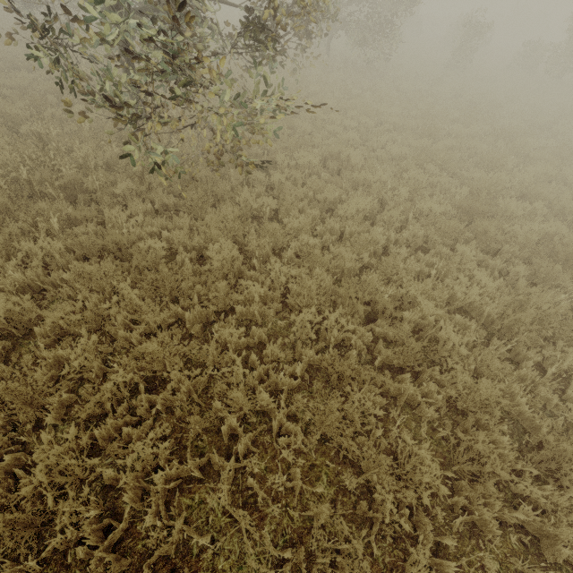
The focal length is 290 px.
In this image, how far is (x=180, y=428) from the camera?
347 centimetres

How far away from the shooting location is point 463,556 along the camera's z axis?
9.46 feet

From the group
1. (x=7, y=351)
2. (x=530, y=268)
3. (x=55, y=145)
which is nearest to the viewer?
(x=7, y=351)

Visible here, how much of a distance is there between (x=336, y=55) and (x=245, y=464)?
885 inches

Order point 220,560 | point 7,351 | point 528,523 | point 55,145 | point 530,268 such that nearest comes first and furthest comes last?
point 220,560 < point 528,523 < point 7,351 < point 530,268 < point 55,145

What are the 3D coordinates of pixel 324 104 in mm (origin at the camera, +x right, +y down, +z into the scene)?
(647, -3098, 4871)

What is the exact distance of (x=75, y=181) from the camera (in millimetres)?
6184

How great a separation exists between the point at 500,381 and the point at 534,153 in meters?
9.37

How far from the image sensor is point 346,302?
426 cm

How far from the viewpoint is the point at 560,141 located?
11.1 m

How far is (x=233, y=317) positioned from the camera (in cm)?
446

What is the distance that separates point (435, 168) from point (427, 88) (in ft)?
34.8

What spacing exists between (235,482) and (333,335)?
7.15 feet

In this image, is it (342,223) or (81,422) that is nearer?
(81,422)

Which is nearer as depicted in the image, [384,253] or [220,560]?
[220,560]

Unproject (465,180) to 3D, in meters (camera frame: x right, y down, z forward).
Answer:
(5.29, -3.14, 8.48)

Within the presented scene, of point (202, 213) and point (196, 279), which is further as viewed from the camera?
point (202, 213)

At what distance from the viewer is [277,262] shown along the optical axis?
492 centimetres

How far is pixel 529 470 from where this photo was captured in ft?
11.1

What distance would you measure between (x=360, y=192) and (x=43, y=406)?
7.05 metres

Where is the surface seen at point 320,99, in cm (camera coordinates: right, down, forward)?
(142, -771, 1184)

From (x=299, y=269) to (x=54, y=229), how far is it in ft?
14.5
